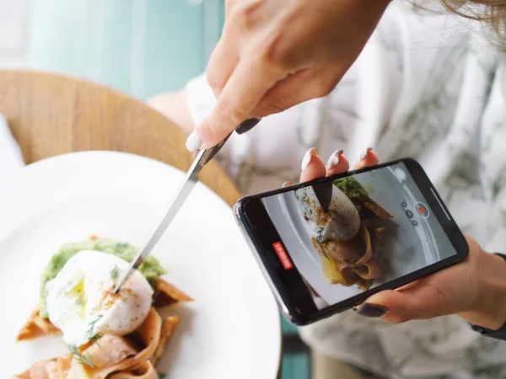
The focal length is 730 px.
Of the spot at (166,181) and the spot at (291,265), which lies nearer to the camera?
1. the spot at (291,265)
2. the spot at (166,181)
1
Estimate depth: the poached egg at pixel (96,298).
1. 49.6 centimeters
2. 24.9 centimeters
1
Compared with the spot at (245,8), is the smartphone at pixel (348,237) closer to the camera?
1. Yes
2. No
2
Find the depth of the spot at (238,9).
1. 21.1 centimeters
2. 39.4 centimeters
3. 11.3 centimeters
4. 73.4 centimeters
2
The poached egg at pixel (96,298) from the smartphone at pixel (348,237), distance?
1. 65.1 centimeters
2. 125.6 centimeters
3. 17.5 centimeters
4. 33.7 centimeters
3
